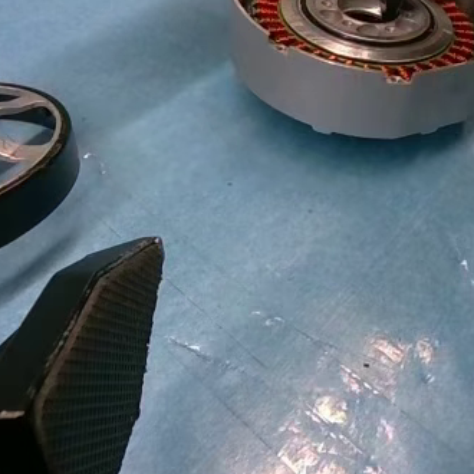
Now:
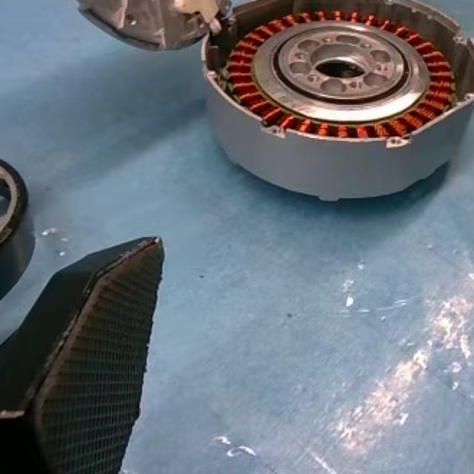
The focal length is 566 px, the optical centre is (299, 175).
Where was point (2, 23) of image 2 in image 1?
out of view
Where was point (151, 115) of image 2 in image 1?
[171, 48]
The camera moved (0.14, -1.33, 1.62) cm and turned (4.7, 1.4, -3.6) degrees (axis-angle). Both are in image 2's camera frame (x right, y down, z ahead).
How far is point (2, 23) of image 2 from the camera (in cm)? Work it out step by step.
Same point in image 1: out of view, so can't triangulate
Estimated depth ≈ 24.3 cm
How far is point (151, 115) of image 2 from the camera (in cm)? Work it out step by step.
Same point in image 1: (171, 48)
Lens distortion: small
With the camera's turn undone = (171, 48) rotated by (-4.7, -1.4, 3.6) degrees = (165, 87)
Parallax in y = 87 - 115 = -28 px
Pixels from centre = 87 - 175 = -88 px
Depth = (focal length * move down - pixels from centre * move ahead) / parallax = (566 * (-1.33) - (-88) * 1.62) / (-28) = (-752.78 - (-142.56)) / (-28) = -610.22 / (-28) = 21.8 cm
